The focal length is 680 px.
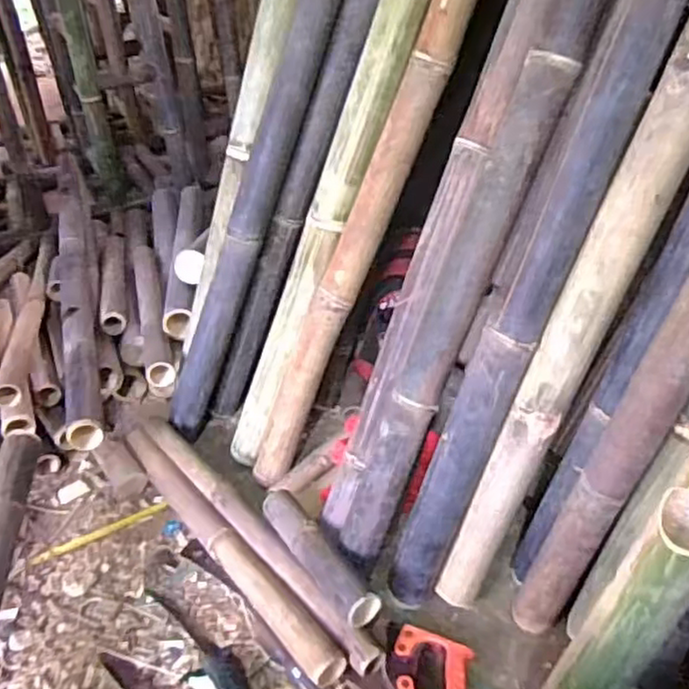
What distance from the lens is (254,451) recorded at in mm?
1221

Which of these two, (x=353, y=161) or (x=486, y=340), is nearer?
(x=486, y=340)

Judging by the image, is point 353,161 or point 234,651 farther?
point 353,161

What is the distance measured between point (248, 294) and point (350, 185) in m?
0.308

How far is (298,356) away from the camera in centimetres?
114.7

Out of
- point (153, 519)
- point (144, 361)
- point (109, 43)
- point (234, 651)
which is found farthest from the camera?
point (109, 43)

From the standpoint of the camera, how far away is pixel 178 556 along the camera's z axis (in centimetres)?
111.9

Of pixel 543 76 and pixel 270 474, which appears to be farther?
pixel 270 474

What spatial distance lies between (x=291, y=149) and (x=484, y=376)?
0.539 meters

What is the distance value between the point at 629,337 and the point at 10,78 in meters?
2.490

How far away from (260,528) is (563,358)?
538 mm

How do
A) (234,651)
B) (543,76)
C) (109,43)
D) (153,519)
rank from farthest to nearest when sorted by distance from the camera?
1. (109,43)
2. (153,519)
3. (234,651)
4. (543,76)

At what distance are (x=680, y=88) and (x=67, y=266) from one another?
4.635 ft

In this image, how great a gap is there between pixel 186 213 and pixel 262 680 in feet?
4.464

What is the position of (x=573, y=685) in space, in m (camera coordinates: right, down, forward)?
(0.235, 0.350, 0.700)

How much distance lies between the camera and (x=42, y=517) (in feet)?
3.897

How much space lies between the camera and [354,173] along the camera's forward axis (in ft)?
3.518

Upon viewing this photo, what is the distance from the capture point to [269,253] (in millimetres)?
1259

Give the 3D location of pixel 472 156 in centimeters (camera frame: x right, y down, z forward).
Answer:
(16.2, -24.0, 88.0)

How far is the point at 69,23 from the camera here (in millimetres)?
2035

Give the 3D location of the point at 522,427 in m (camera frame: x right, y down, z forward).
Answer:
(0.231, 0.108, 0.892)

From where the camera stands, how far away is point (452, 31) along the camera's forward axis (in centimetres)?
98.2

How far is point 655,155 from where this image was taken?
75.3cm
